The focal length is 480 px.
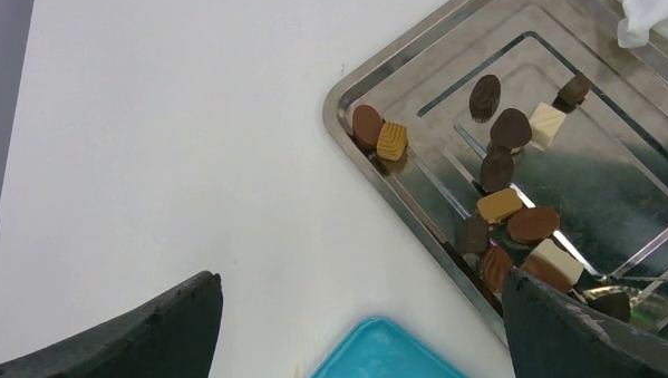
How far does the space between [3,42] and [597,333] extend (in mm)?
615

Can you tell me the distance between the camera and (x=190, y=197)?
42.6 centimetres

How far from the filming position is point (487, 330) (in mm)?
340

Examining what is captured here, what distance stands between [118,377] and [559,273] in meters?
0.31

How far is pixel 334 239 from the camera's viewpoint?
1.271 feet

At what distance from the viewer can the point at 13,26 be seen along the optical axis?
0.54m

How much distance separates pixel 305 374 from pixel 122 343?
0.948ft

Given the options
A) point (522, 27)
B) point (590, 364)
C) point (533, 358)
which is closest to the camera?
point (590, 364)

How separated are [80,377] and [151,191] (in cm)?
38.1

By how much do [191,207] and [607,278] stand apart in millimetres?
337

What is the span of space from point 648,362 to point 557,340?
0.03 m

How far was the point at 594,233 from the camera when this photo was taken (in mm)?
347

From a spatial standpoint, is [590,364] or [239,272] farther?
[239,272]

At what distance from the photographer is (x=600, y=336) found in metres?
0.09

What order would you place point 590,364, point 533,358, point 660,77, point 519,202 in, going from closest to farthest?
point 590,364, point 533,358, point 519,202, point 660,77

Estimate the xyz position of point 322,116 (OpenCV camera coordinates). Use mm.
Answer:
(-9, -62, 422)

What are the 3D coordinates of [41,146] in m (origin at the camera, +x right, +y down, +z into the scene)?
(-0.276, -0.039, 0.477)

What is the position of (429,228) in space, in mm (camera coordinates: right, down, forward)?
(75, 31, 373)

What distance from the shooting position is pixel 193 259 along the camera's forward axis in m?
0.41

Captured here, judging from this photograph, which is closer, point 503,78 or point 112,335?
point 112,335

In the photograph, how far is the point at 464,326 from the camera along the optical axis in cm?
34.5

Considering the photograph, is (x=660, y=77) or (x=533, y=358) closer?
(x=533, y=358)

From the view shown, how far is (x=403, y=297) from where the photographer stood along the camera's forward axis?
36.1 centimetres
